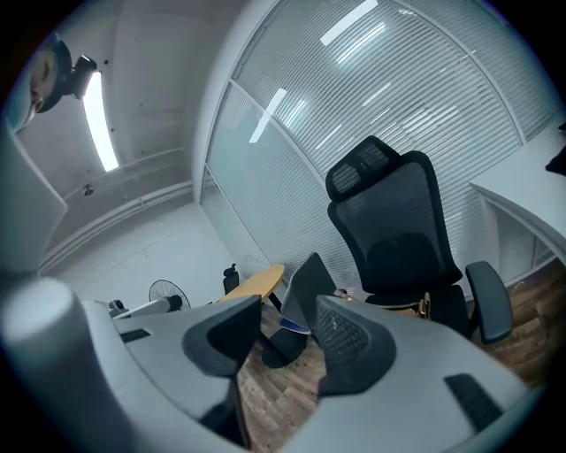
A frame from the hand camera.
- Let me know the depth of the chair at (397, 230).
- Roughly 45.3 centimetres
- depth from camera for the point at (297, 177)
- Roughly 86.1 centimetres
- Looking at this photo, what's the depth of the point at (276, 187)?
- Roughly 100.3 centimetres
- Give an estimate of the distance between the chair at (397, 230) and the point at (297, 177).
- Roughly 65.5 centimetres
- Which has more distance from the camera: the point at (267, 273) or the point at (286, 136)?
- The point at (267, 273)
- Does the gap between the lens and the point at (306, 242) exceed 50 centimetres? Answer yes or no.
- Yes
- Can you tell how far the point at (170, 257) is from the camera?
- Roughly 186.8 centimetres
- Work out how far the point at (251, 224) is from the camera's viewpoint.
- Roughly 143.8 centimetres
